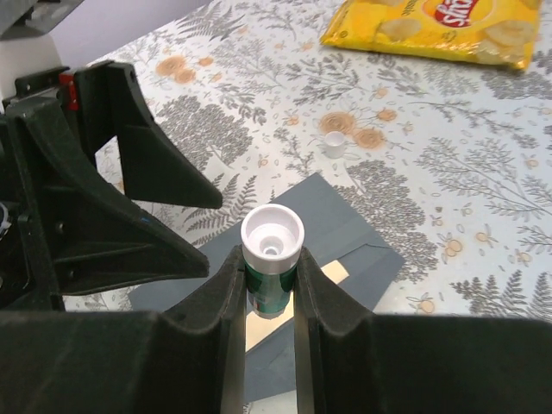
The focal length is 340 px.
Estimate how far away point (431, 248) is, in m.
0.288
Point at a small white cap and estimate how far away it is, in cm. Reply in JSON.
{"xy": [334, 140], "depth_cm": 34.5}
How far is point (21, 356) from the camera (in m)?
0.031
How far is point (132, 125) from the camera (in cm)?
23.5
